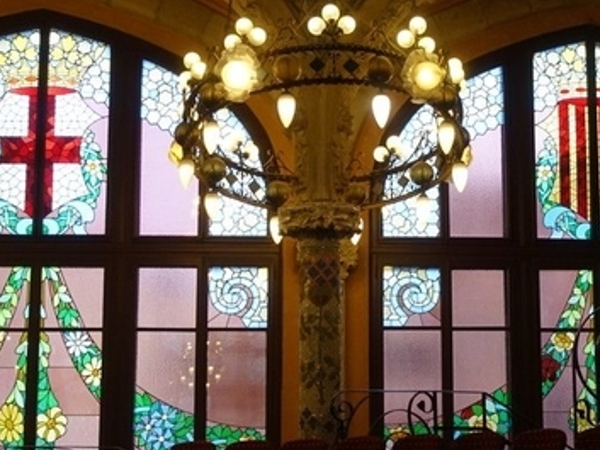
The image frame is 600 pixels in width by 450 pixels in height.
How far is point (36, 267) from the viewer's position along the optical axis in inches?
564

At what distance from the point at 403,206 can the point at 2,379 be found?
3850 mm

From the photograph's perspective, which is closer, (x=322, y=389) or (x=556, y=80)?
(x=322, y=389)

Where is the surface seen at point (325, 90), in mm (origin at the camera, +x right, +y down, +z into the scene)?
(196, -1032, 12163)

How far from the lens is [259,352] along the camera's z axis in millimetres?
14101

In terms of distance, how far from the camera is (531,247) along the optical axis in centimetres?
1429

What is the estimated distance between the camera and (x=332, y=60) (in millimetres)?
9032

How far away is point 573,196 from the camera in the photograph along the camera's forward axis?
1446 cm

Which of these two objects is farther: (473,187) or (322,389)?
(473,187)

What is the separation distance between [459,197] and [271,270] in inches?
72.7

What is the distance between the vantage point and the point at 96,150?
14.5 meters

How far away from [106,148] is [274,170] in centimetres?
464

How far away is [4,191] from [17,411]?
200cm

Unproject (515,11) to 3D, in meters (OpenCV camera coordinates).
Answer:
(1.99, -1.98, 14.47)

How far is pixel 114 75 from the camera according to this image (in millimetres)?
14705

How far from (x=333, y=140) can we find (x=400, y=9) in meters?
1.15

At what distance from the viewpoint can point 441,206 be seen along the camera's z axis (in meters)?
14.4

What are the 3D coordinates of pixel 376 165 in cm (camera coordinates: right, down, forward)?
(54, -42, 1122)

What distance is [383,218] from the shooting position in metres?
14.4

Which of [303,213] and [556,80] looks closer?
[303,213]

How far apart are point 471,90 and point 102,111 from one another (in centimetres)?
341
